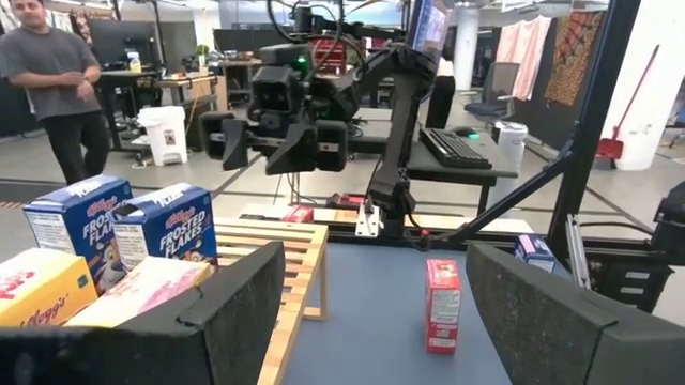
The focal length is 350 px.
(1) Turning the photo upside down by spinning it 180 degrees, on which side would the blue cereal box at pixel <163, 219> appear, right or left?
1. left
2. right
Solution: 2
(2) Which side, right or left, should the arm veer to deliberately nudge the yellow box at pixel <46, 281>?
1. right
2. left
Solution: 2
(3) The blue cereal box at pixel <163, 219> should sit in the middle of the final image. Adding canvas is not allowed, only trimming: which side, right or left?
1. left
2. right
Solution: 2
